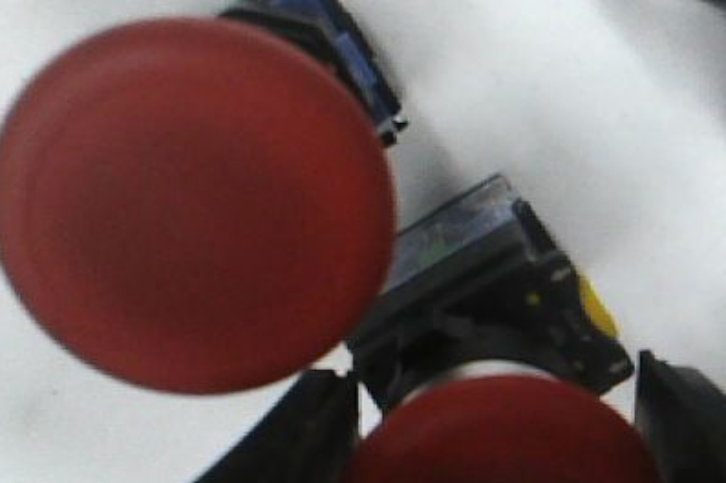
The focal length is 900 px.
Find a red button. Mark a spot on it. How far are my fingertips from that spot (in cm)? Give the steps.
Where the fingertips would meet: at (490, 482), depth ≈ 11.6 cm
Red button: at (192, 198), depth ≈ 8.7 cm
Ahead = object depth - fingertip depth = 8.7 - 11.6 = -2.9 cm
Right of the fingertips ≈ -2.8 cm
Down from the fingertips ≈ -3.6 cm
Total distance = √(ahead² + right² + down²) = √((-2.9)² + (-2.8)² + (-3.6)²) = 5.4 cm
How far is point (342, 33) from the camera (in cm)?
13.0
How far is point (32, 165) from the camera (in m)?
0.08
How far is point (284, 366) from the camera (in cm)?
9.4
